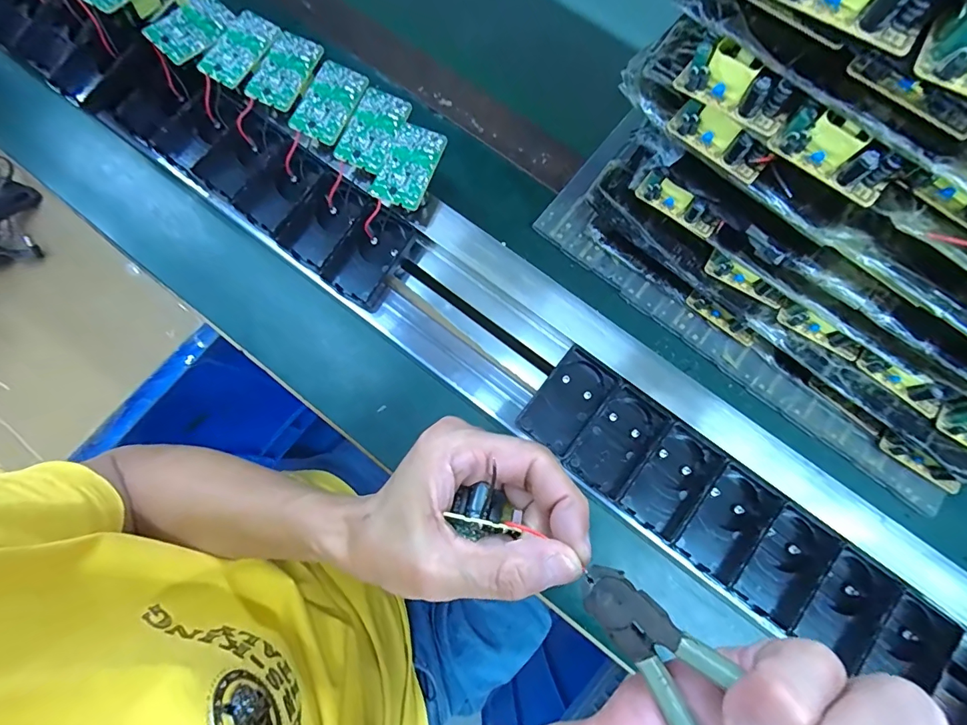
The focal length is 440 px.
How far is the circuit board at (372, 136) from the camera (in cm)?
32.8
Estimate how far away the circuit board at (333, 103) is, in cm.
33.4
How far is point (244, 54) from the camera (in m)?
0.337
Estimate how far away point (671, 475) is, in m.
0.288
